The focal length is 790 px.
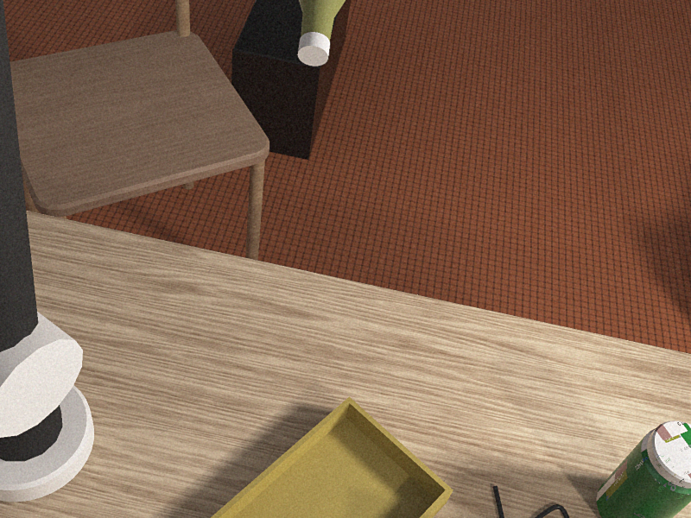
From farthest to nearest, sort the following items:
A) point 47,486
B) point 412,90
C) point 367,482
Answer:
point 412,90 → point 367,482 → point 47,486

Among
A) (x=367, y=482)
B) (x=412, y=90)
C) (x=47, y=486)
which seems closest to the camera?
(x=47, y=486)

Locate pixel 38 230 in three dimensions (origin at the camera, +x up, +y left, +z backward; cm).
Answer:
(3.7, 39.2, -101.1)

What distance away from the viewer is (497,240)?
6.745 ft

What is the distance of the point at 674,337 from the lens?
75.74 inches

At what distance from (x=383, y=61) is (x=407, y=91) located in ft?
0.512

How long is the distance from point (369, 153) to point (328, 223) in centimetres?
29.9

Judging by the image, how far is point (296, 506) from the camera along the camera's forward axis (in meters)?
0.818

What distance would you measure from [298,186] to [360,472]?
4.308 ft

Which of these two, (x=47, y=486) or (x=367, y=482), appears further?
(x=367, y=482)

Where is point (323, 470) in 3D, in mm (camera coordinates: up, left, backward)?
(-227, 24, -847)

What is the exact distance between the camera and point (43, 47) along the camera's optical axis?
2322mm

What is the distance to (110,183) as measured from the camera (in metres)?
1.385

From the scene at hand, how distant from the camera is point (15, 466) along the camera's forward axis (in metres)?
0.774

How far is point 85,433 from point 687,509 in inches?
25.75

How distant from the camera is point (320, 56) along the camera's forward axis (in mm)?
775

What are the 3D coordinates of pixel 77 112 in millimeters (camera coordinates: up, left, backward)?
(275, 504, -1489)

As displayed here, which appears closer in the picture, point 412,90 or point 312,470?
point 312,470

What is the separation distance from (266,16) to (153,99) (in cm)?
60.3

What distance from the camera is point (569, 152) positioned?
7.619 feet

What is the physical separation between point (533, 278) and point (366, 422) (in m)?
1.217

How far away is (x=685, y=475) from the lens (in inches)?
29.10
